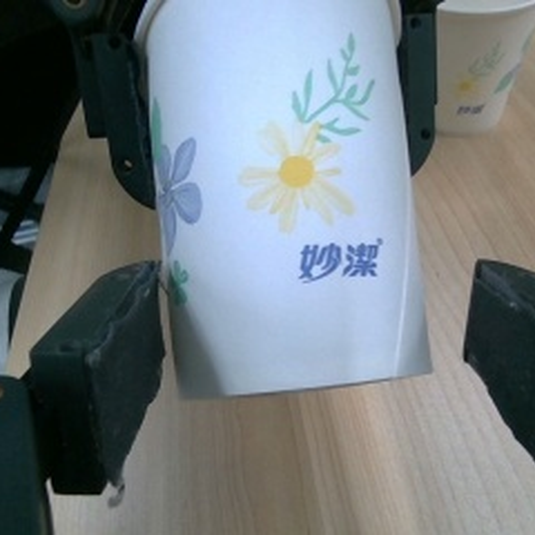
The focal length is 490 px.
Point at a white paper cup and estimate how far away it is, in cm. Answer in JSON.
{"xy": [281, 146], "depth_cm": 8.0}
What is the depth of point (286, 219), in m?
0.090
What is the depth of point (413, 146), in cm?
13.3
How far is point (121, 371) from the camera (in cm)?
7.2
